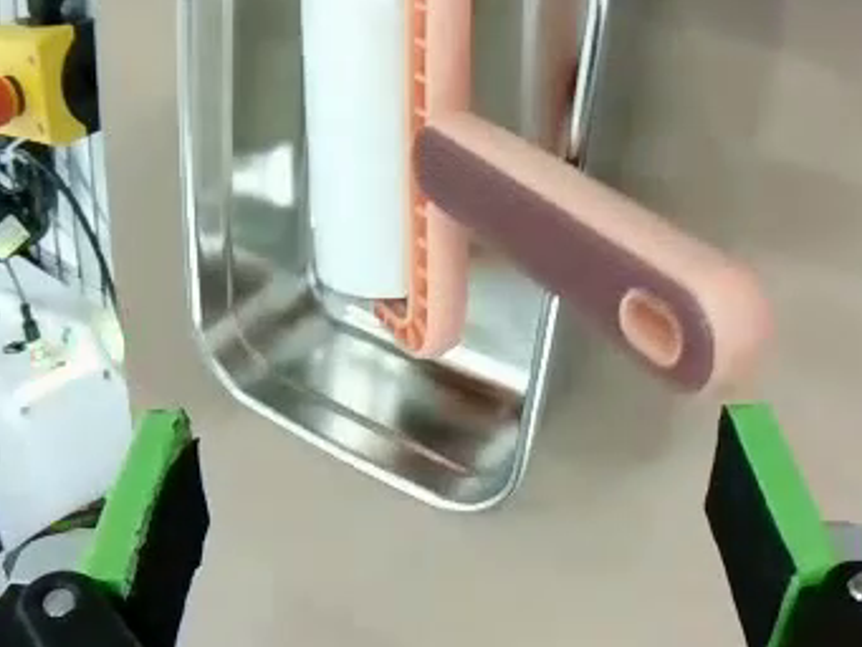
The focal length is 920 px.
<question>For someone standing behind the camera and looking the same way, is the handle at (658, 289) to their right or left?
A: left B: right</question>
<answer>B</answer>
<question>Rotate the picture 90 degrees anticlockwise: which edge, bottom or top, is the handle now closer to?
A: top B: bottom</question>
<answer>A</answer>
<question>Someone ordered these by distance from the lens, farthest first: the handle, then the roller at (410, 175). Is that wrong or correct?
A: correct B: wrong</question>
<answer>B</answer>
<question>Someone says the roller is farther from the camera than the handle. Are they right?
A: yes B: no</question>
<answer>A</answer>
